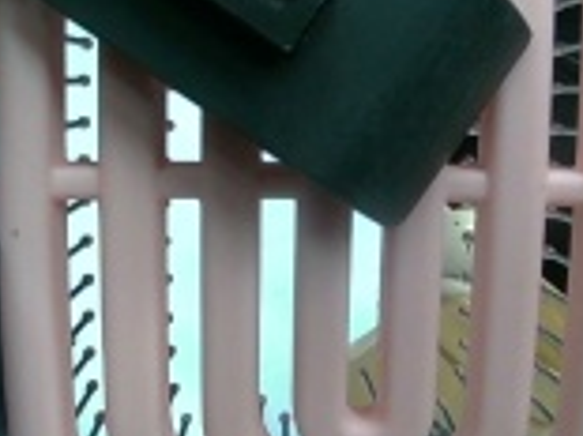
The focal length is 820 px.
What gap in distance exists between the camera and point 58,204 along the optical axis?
72 mm

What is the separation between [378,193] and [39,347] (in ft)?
0.11

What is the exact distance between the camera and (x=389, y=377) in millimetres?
76

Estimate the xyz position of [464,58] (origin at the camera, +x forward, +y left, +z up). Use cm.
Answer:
(7.1, -1.5, 1.4)

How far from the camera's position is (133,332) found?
0.08 metres

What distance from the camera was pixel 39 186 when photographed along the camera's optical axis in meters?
0.07

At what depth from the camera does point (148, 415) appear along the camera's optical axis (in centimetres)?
7.8

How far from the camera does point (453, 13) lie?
0.07 meters

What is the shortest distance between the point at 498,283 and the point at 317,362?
0.71 inches

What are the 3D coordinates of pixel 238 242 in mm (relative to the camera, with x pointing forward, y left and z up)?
(75, 5, -2)

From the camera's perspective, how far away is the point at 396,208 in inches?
2.95

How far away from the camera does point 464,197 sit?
75 mm

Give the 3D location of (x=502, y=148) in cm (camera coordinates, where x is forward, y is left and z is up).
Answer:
(7.5, -1.9, 0.6)

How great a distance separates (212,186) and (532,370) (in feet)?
0.11

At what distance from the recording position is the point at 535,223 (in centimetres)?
7.5
